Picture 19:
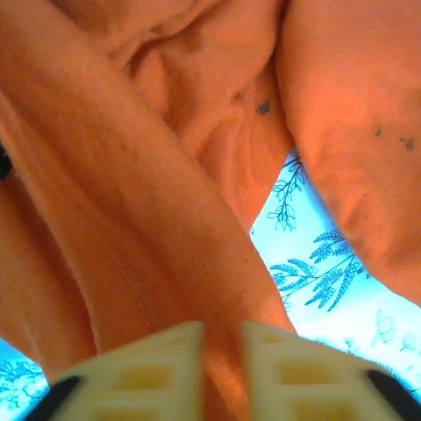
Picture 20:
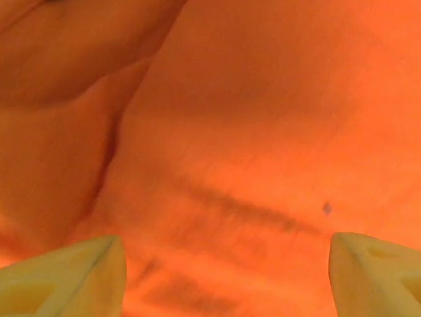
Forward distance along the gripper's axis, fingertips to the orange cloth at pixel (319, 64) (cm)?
5.9
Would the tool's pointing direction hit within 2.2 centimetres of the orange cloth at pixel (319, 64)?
No.
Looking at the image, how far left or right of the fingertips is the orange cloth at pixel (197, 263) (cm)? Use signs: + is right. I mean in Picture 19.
-0.8
